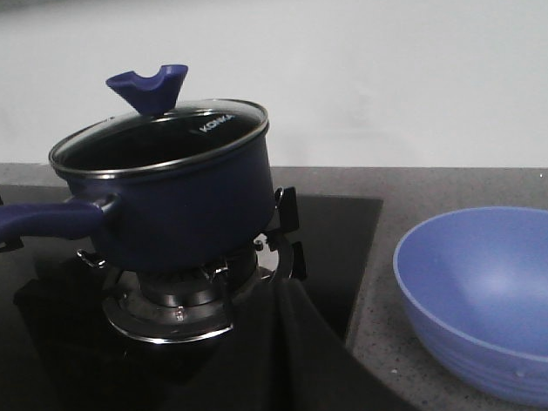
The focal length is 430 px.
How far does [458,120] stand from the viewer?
540 mm

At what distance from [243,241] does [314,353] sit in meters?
0.249

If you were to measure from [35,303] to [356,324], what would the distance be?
303 millimetres

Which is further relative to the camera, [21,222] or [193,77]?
[193,77]

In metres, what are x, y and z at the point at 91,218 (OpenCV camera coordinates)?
(-0.109, 0.008, 0.258)

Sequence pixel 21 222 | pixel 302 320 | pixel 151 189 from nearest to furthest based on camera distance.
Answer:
1. pixel 302 320
2. pixel 21 222
3. pixel 151 189

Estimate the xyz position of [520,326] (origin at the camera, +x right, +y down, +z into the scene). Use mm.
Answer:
(171, 84, 298)

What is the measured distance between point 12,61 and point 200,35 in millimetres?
332

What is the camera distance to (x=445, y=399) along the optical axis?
0.879 ft

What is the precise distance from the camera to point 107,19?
604 mm

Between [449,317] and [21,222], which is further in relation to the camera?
[449,317]

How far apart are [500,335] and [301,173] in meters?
0.352

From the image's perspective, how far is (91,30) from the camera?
2.027 ft

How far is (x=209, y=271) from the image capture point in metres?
0.322

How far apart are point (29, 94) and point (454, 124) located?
65.4cm

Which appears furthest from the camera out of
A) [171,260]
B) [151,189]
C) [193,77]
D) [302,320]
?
[193,77]

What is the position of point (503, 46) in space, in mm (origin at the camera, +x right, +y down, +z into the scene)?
(264, -183, 489)

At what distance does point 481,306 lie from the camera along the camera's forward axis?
1.033ft

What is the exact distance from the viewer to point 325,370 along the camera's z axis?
0.073m

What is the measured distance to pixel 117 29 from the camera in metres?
0.606

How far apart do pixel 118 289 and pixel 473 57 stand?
46.5 centimetres

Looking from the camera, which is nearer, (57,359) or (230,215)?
(230,215)

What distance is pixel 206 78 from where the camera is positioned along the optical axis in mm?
604
